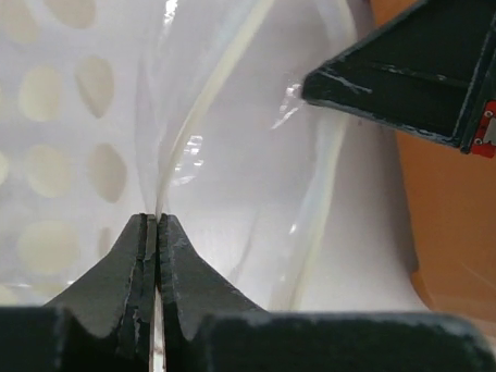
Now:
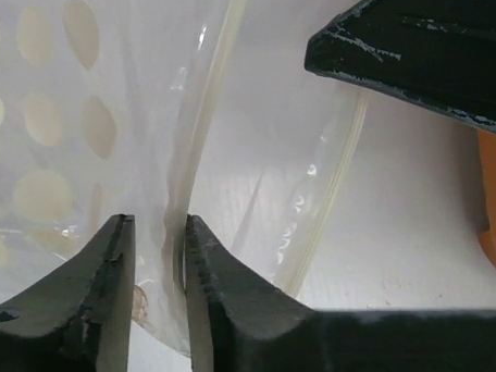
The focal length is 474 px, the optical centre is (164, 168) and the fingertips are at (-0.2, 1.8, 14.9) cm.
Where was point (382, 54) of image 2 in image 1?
[358, 89]
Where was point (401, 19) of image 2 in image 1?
[372, 64]
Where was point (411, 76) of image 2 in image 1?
[377, 105]
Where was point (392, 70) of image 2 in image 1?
[364, 100]
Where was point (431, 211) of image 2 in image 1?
[371, 254]
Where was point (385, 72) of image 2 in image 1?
[360, 101]
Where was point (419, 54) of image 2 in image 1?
[383, 90]
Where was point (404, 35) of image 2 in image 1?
[373, 76]
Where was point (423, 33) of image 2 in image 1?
[387, 75]
